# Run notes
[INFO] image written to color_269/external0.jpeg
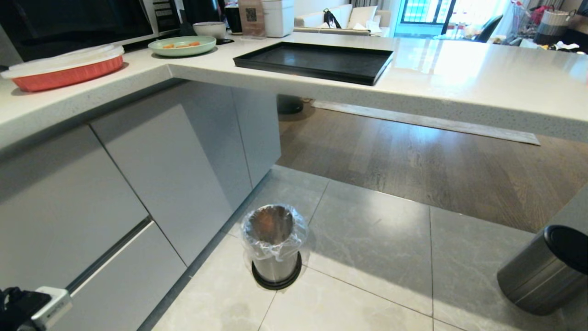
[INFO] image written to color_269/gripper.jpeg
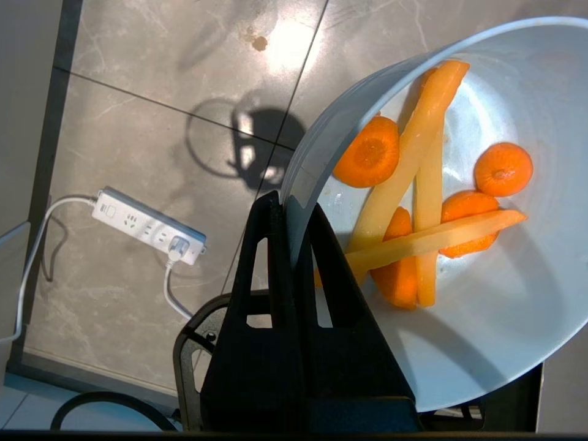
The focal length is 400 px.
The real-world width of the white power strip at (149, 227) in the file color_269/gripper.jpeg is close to 6.4 cm.
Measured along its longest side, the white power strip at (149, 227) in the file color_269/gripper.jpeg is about 21.4 cm.
